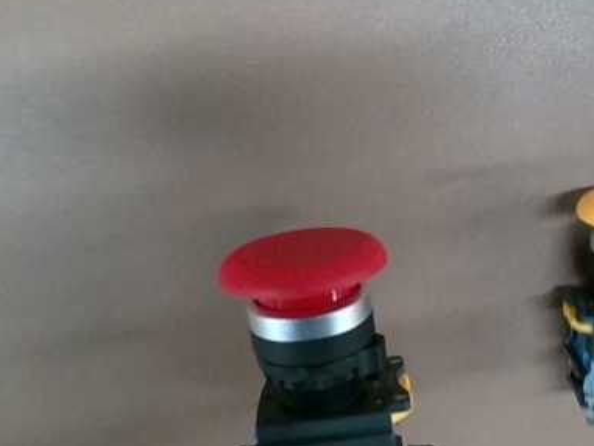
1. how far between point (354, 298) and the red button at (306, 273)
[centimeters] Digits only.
1.3
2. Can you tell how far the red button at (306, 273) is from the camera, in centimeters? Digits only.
13.0
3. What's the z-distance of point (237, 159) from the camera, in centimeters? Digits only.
21.0
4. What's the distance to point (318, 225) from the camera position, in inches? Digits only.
8.3
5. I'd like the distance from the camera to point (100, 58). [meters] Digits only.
0.207
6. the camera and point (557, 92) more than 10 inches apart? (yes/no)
no
